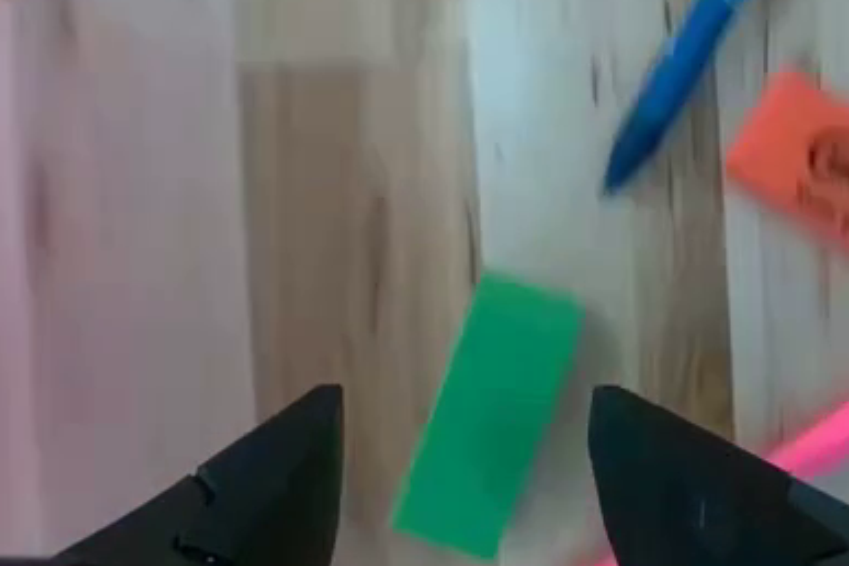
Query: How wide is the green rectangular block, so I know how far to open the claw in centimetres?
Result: 1.9 centimeters
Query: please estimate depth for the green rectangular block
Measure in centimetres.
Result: 12.6 centimeters
